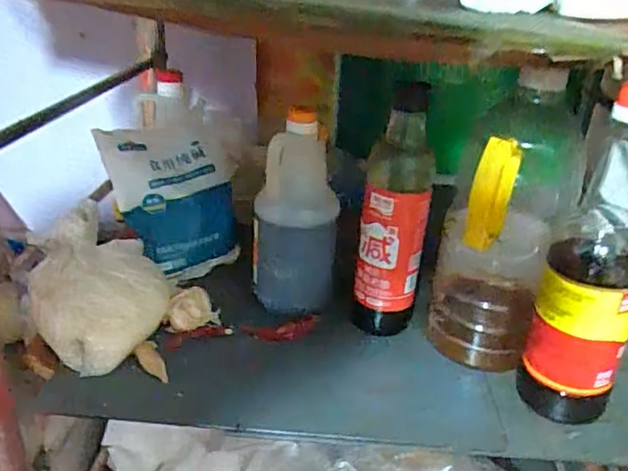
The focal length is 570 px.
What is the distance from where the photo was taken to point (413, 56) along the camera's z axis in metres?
0.412

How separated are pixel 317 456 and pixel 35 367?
0.364 m

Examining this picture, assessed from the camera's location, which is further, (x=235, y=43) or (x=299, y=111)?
(x=235, y=43)

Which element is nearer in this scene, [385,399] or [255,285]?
[385,399]

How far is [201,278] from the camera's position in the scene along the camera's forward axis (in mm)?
652

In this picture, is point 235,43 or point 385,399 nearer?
point 385,399

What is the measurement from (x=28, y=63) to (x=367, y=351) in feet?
2.392

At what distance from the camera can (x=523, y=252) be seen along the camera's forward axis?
51.5 centimetres

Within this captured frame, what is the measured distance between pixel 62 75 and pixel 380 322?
0.691 m

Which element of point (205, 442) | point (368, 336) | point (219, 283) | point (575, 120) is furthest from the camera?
point (205, 442)

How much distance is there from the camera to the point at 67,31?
0.869 m

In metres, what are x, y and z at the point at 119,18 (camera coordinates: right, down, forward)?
(-0.270, -0.302, 0.795)

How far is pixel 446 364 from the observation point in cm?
55.9

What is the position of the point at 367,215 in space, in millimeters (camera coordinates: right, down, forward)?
(51, -19, 544)

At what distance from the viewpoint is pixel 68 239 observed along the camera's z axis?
51.0 cm

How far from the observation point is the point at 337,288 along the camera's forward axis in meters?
0.589

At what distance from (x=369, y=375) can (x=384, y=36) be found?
1.003ft

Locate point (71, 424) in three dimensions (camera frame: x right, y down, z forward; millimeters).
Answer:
(-274, 214, 648)

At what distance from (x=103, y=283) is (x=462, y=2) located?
37.9 cm

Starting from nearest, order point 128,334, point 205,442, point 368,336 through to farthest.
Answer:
1. point 128,334
2. point 368,336
3. point 205,442

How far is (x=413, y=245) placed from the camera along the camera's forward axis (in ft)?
1.819

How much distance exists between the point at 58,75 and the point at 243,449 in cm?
66.2

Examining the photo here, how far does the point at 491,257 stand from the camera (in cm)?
51.4
